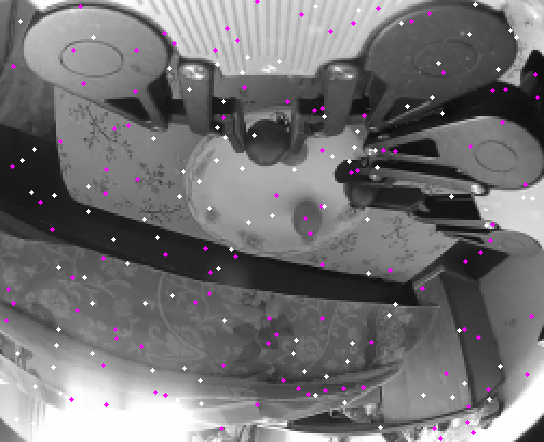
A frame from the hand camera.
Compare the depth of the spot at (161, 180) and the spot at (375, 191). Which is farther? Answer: spot at (161, 180)
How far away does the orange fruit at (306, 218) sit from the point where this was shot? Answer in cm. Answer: 25.8
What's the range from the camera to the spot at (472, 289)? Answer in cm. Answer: 76.6
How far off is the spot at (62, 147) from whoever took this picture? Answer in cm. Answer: 20.3
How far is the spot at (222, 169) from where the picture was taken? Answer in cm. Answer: 23.4
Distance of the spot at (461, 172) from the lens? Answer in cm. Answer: 8.9
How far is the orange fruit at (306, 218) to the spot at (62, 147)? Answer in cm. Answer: 28.2
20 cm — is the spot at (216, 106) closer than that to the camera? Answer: yes
